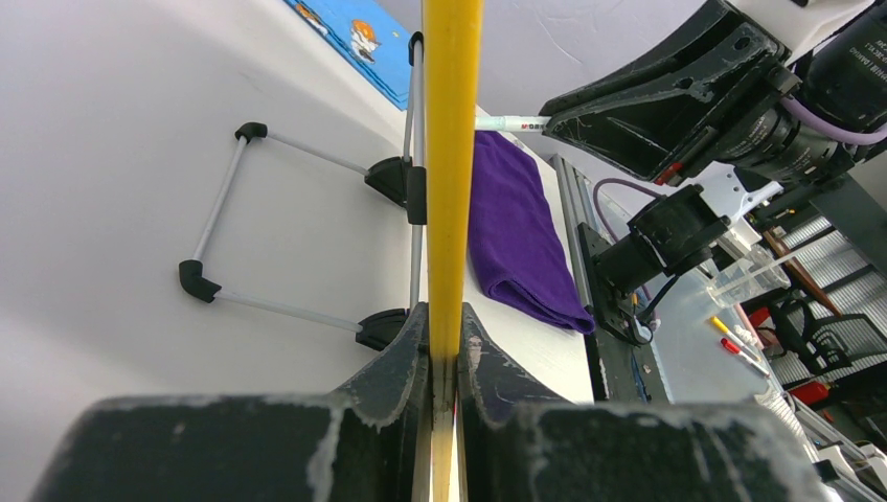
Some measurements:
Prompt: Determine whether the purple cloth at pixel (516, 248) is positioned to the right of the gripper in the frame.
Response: yes

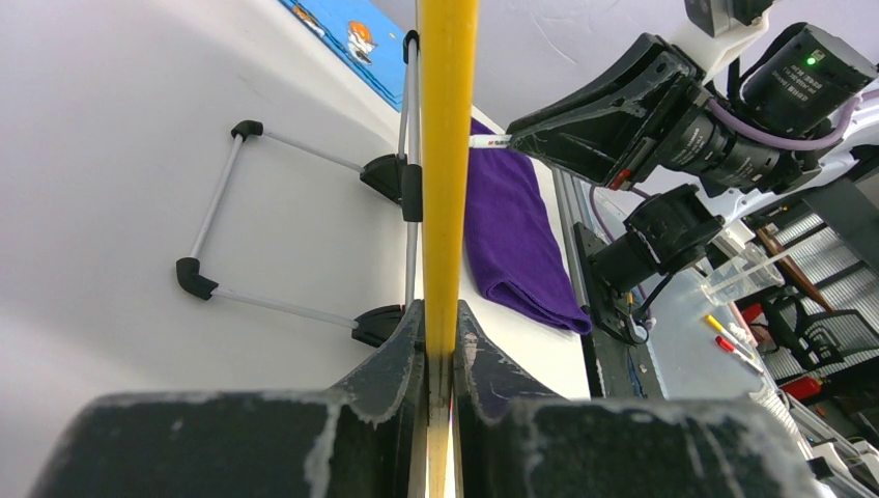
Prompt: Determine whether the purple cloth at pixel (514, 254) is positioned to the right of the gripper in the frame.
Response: yes

